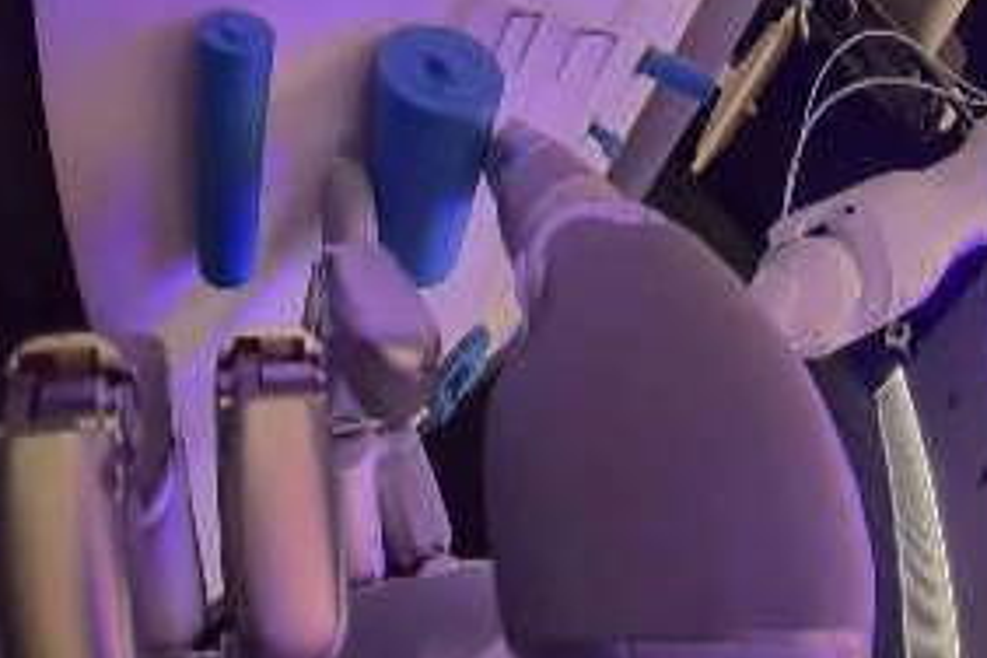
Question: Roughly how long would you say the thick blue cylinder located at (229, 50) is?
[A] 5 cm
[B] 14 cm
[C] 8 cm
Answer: A

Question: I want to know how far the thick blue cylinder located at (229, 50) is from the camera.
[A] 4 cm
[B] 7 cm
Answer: B

